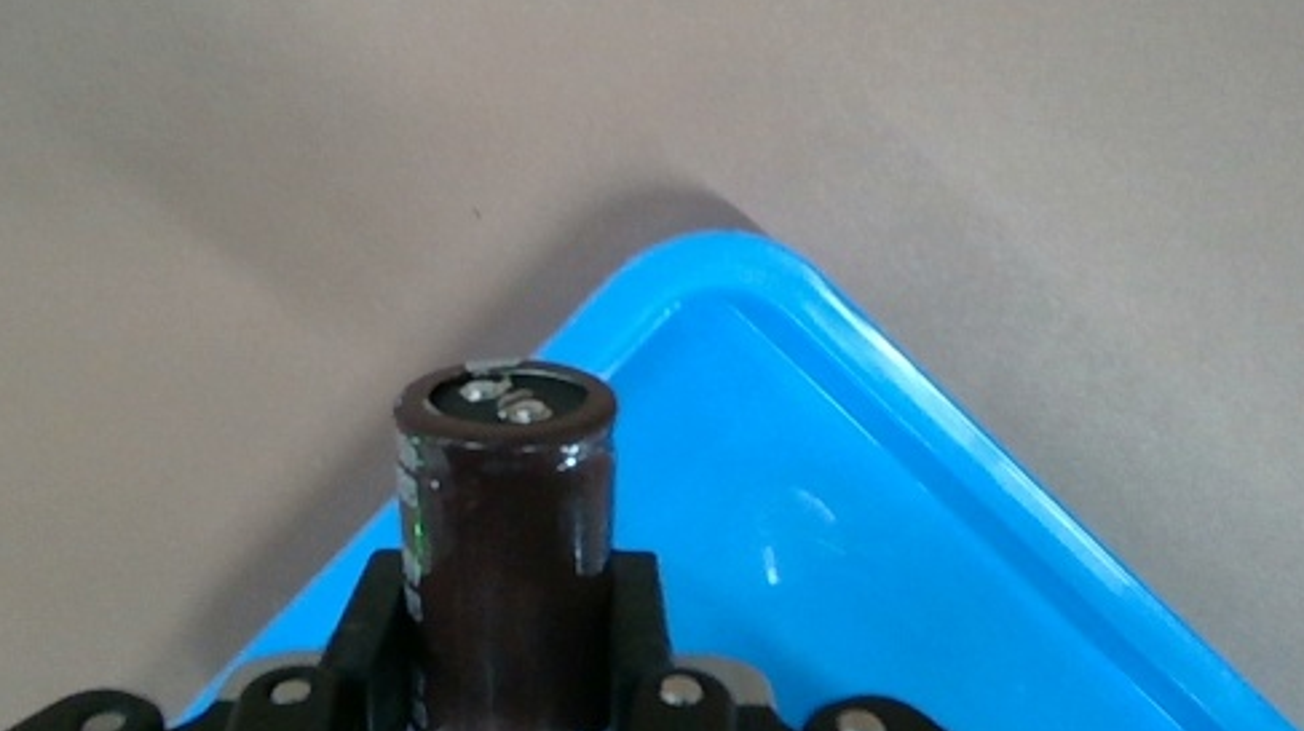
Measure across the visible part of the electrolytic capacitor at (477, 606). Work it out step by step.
Physical span ≈ 2.8 cm
Opposite edges: (405, 606), (611, 606)
Span in pixels = 611 − 405 = 206 px
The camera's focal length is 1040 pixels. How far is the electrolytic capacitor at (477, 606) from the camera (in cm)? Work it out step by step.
Depth = focal length × physical span / span in pixels = 1040 × 2.8 / 206 = 14.1 cm
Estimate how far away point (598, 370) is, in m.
0.269
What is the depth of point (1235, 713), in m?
0.279
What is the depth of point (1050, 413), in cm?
30.0
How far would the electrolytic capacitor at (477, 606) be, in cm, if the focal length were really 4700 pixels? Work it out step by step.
Depth = focal length × physical span / span in pixels = 4700 × 2.8 / 206 = 63.9 cm
